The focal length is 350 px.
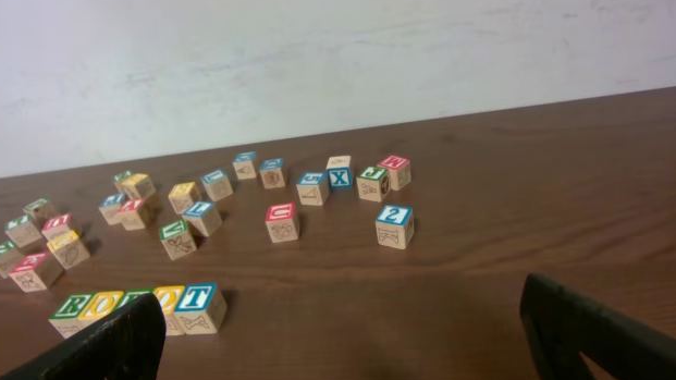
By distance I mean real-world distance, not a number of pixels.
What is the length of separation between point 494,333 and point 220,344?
21.5 cm

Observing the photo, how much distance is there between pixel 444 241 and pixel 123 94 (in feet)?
1.932

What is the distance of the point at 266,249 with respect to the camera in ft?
1.258

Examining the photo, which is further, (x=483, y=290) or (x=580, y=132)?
(x=580, y=132)

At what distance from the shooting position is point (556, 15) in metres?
0.512

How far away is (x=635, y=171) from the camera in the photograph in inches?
15.46

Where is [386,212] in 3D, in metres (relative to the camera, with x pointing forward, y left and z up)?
(0.352, -0.048, -0.023)

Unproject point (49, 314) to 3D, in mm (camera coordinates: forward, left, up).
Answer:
(352, 295, -127)

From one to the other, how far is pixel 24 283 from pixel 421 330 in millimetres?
425

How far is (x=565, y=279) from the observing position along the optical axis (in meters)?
0.289

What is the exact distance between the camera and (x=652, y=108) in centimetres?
50.6

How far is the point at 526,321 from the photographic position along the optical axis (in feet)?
0.292

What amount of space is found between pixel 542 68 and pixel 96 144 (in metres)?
0.798

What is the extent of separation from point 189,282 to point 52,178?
525 mm

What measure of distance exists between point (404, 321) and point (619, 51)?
546mm

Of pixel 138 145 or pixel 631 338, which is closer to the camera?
pixel 631 338

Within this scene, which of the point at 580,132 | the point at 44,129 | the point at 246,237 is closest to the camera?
the point at 246,237

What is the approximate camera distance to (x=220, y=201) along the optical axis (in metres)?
0.486

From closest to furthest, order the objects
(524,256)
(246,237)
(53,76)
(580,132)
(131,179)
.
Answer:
1. (524,256)
2. (246,237)
3. (580,132)
4. (131,179)
5. (53,76)

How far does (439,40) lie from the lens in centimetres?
53.7

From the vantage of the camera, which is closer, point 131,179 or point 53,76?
point 131,179

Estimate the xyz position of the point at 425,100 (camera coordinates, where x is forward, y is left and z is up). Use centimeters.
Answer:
(58.7, -14.4, 14.8)

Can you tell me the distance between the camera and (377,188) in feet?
1.353
